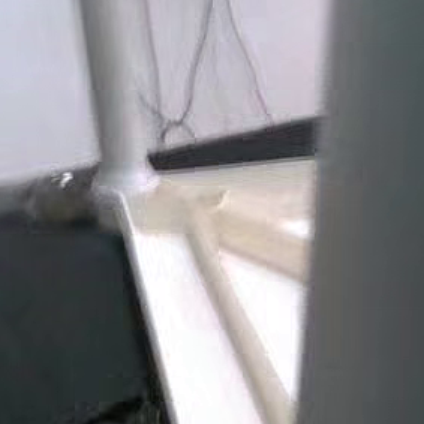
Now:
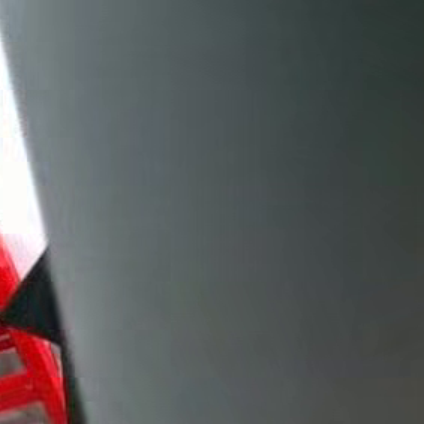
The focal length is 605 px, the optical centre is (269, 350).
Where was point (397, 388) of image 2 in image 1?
out of view
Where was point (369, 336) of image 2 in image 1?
out of view
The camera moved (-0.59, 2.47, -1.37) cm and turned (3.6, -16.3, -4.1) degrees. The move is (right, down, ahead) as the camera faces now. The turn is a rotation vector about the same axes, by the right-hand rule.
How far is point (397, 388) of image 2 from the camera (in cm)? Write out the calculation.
Same point in image 1: out of view, so can't triangulate
Depth by eye ≈ 4.3 cm
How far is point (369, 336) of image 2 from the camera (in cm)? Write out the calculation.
Same point in image 1: out of view, so can't triangulate
Depth by eye ≈ 4.2 cm
